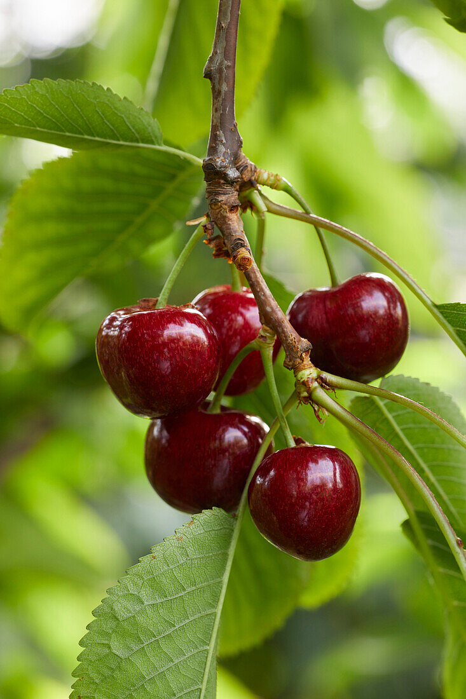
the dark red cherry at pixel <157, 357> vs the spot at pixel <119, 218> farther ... The spot at pixel <119, 218>.
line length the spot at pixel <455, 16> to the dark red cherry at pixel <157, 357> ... 97 mm.
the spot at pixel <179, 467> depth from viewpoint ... 231 mm.
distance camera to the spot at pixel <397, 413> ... 246 mm.
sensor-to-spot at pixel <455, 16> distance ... 222 mm.
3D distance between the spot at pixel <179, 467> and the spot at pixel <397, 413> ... 54 mm.
